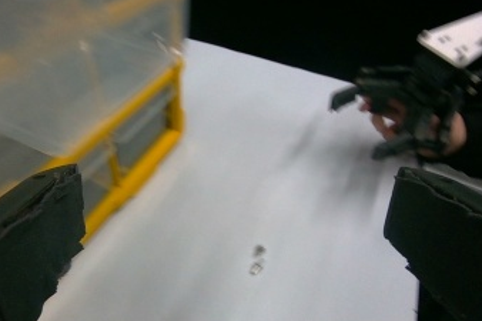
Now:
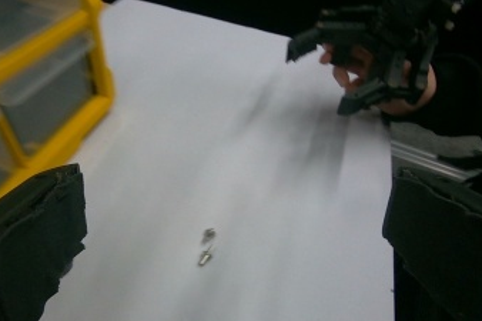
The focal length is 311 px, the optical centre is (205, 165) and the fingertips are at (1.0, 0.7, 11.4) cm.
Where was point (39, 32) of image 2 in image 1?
[140, 87]
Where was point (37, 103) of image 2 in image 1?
[133, 138]
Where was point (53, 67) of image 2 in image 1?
[148, 113]
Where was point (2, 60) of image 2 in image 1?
[117, 110]
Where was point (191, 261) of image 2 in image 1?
[244, 270]
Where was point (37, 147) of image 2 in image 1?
[128, 171]
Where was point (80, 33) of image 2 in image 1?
[166, 86]
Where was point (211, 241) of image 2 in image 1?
[261, 255]
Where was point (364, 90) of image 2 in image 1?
[394, 140]
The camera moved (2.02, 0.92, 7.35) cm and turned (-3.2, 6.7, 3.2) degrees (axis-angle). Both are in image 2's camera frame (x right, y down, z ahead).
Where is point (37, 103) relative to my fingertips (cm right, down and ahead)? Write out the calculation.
In image 1: (133, 138)
Lens distortion: small
With the camera's turn undone = (133, 138) rotated by (3.2, -6.7, -3.2) degrees = (91, 124)
Parallax in x = 91 - 37 = 54 px
Pixels from centre = 91 - 205 = -114 px
Depth = (focal length * move right - pixels from centre * move ahead) / parallax = (311 * 2.02 - (-114) * 7.35) / 54 = (628.22 - (-837.9)) / 54 = 1466.12 / 54 = 27.2 cm
Right of the camera = (x - centre x) * depth / focal length = (37 - 205) * 27.2 / 311 = -14.7 cm
Down from the camera = (y - centre y) * depth / focal length = (103 - 165) * 27.2 / 311 = -5.4 cm
Offset = (right, down, depth) - fingertips = (-14.7, -5.4, 27.2) - (1.0, 0.7, 11.4) = (-15.7, -6.1, 15.8) cm
Would closing now pinch that exact spot? no
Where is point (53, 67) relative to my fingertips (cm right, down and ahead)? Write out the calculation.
In image 1: (148, 113)
Lens distortion: small
With the camera's turn undone = (148, 113) rotated by (3.2, -6.7, -3.2) degrees = (105, 98)
Parallax in x = 105 - 53 = 52 px
Pixels from centre = 105 - 205 = -100 px
Depth = (focal length * move right - pixels from centre * move ahead) / parallax = (311 * 2.02 - (-100) * 7.35) / 52 = (628.22 - (-735)) / 52 = 1363.22 / 52 = 26.2 cm
Right of the camera ≈ -12.9 cm
Down from the camera ≈ -8.4 cm
Offset = (right, down, depth) - fingertips = (-12.9, -8.4, 26.2) - (1.0, 0.7, 11.4) = (-13.9, -9.1, 14.8) cm
Would closing now pinch that exact spot? no
